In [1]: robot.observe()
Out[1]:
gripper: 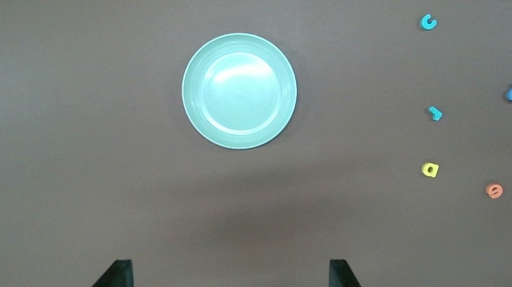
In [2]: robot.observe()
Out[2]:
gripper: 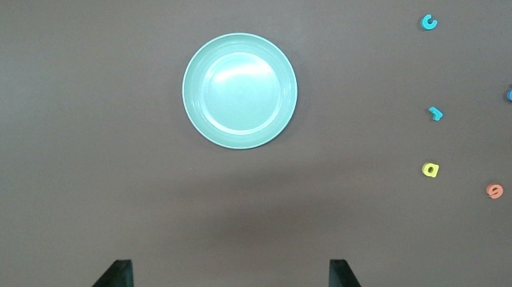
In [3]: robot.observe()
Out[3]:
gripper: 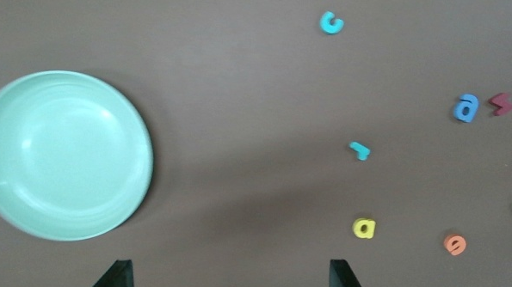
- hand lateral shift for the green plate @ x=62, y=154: 21.7 centimetres to the left
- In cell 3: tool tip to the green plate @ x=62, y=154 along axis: 23.4 centimetres
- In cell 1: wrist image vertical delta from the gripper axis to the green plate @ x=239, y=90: 11.3 centimetres up
